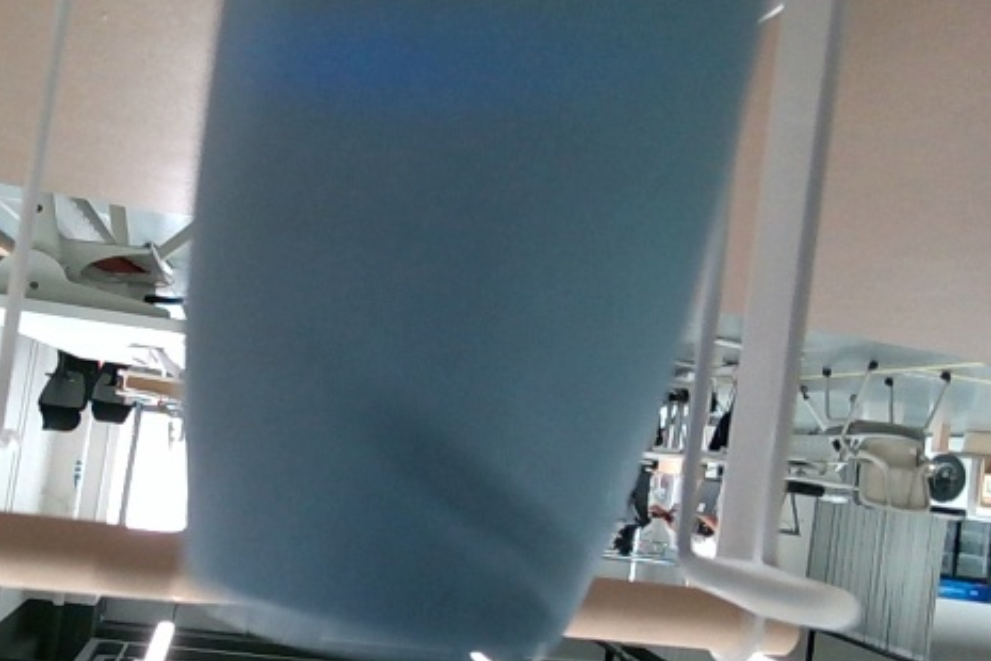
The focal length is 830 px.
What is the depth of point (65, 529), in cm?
15.2
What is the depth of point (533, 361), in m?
0.12
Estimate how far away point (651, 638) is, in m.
0.18
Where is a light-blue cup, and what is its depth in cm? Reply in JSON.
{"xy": [476, 101], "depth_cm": 10.9}
